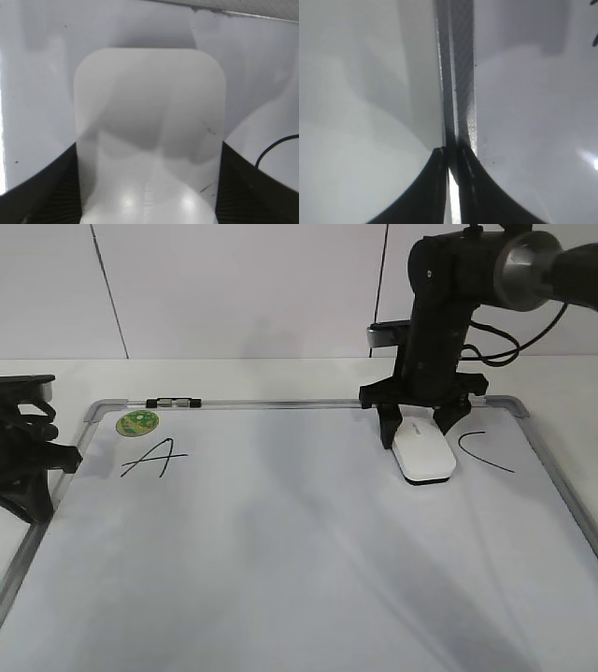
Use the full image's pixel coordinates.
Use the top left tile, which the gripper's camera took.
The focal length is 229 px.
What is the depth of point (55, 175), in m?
0.082
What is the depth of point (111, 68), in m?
0.089
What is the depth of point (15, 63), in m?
0.110
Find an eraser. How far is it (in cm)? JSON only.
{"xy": [149, 117], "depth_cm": 9.2}
